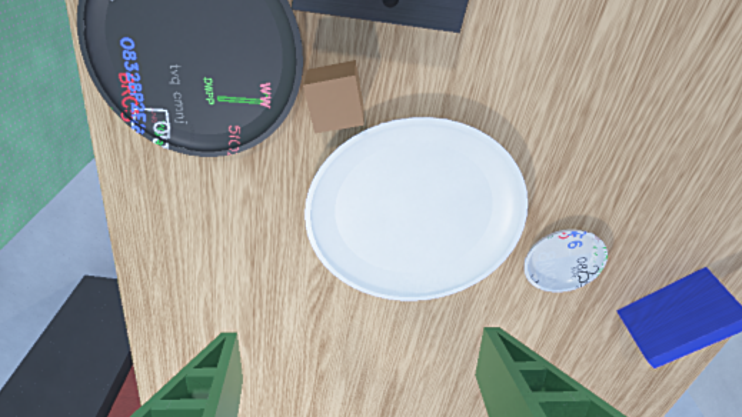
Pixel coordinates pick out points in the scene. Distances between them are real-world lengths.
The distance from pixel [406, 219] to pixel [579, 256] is 0.143 m.
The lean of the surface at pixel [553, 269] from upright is 90 degrees.
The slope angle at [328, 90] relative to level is 0 degrees.
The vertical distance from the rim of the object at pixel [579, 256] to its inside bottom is 0.008 m.
